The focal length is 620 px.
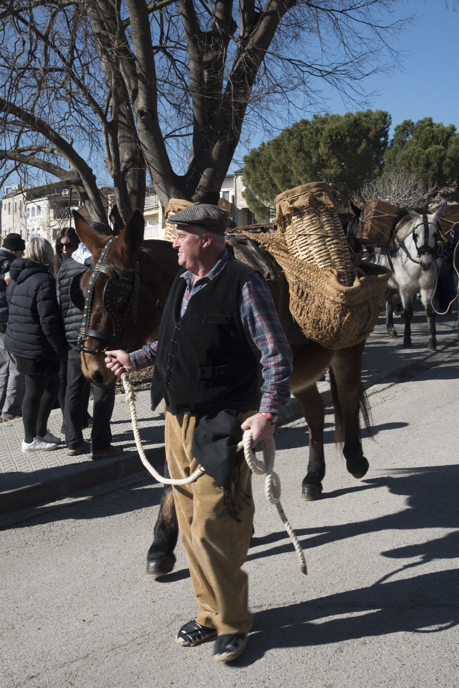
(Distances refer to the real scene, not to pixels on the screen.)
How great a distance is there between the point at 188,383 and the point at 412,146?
116ft

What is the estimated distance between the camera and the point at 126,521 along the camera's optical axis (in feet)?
15.1

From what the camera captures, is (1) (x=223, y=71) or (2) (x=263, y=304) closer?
(2) (x=263, y=304)

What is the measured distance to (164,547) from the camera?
11.8 ft

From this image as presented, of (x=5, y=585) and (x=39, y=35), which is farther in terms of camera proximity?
(x=39, y=35)

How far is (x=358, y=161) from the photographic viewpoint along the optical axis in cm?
3262

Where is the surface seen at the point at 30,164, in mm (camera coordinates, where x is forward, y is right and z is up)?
(9258, -2958, 2669)

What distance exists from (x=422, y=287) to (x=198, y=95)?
18.5ft

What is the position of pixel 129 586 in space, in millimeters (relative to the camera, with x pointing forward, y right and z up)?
(3576, -577, -1396)

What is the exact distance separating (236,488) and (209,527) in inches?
8.1

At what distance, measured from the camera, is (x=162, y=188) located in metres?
8.61

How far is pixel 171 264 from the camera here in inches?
145

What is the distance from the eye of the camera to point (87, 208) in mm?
9578

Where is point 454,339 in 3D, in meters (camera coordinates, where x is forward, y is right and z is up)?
(12.74, 4.61, 0.10)

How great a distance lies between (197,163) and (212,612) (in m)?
7.19

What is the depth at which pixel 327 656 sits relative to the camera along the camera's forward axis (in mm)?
2766

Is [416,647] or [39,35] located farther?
[39,35]

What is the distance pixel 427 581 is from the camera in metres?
3.40

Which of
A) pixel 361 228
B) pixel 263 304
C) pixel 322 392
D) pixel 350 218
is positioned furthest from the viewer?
pixel 361 228

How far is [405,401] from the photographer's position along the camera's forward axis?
796cm

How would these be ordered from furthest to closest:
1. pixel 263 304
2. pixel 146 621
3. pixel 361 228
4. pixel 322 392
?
pixel 361 228 > pixel 322 392 > pixel 146 621 > pixel 263 304

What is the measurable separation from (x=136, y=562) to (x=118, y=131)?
7280mm

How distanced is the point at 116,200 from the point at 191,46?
246 cm
